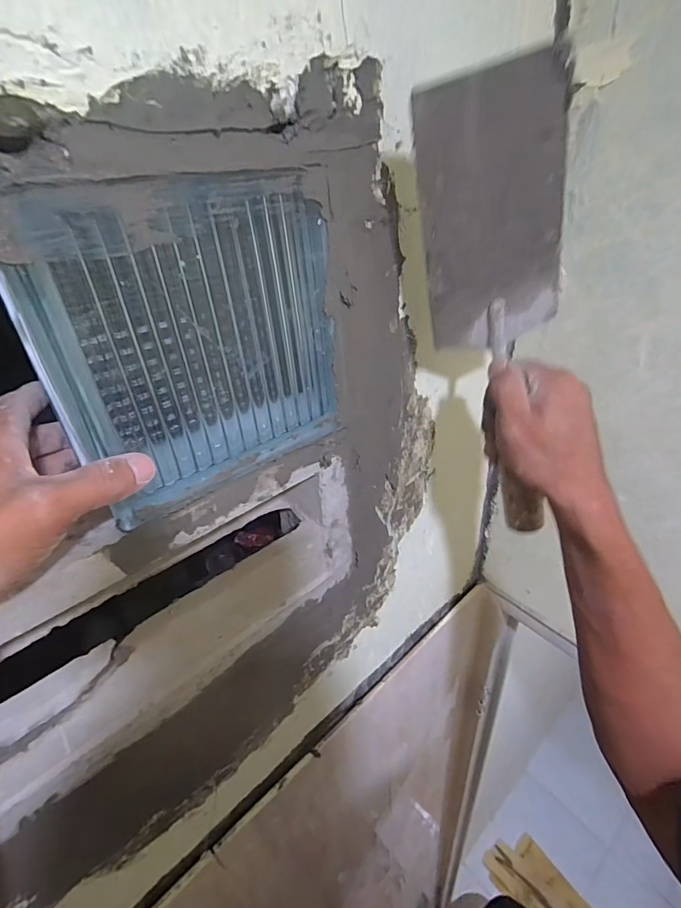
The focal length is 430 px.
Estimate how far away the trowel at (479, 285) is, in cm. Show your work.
Endpoints: (510, 55), (507, 525)
Physical size: about 35.0 cm
Size in pixels = sqrt((510 - 507)^2 + (525 - 55)^2) = 470 px
Depth = focal length * physical size / size in pixels = 430 * 35.0 / 470 = 32.0 cm
